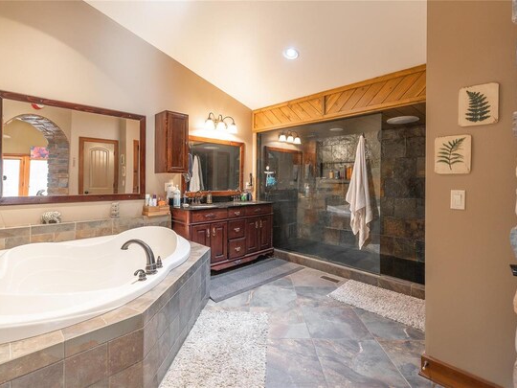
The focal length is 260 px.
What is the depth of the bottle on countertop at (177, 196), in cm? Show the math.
Endpoints: (176, 185), (176, 207)
Actual size ≈ 29.2 cm
Apparent size = 207 - 185 = 22 px
Distance = focal length * actual size / apparent size = 260 * 29.2 / 22 = 345.1 cm
